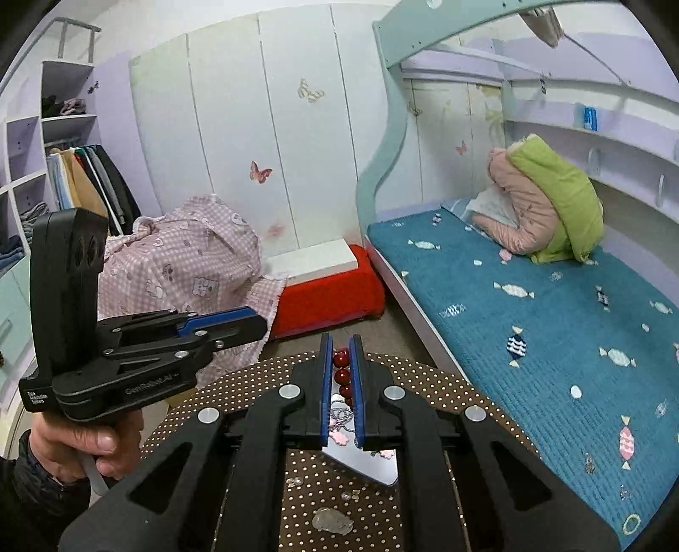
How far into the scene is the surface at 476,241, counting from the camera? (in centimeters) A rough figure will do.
Approx. 117 cm.
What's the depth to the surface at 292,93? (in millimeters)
Approx. 1092 mm.
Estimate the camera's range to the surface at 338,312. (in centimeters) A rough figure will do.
Approx. 136 cm.
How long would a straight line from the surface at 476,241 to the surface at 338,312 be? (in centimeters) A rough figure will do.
Approx. 80 cm.
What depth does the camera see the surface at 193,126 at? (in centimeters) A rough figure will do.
Approx. 105 cm.
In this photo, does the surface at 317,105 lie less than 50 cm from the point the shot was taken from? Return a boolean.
False
